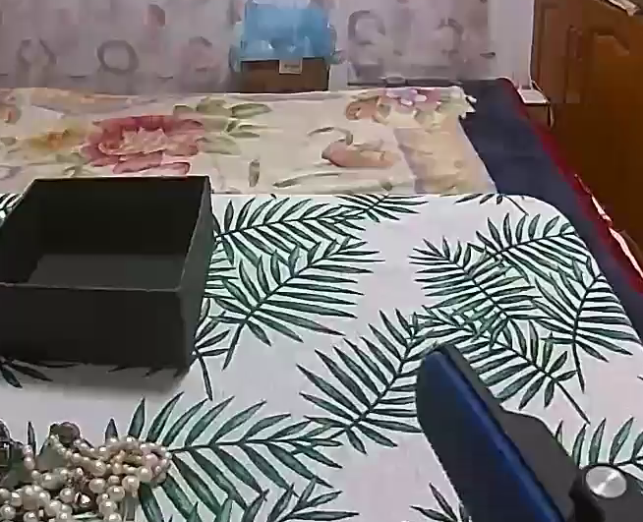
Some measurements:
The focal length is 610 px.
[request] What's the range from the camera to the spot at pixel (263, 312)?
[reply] 0.38 meters
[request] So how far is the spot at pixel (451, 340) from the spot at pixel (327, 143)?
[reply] 0.99 meters
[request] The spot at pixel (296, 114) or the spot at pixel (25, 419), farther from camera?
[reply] The spot at pixel (296, 114)
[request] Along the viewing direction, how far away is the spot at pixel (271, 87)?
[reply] 1.97 meters
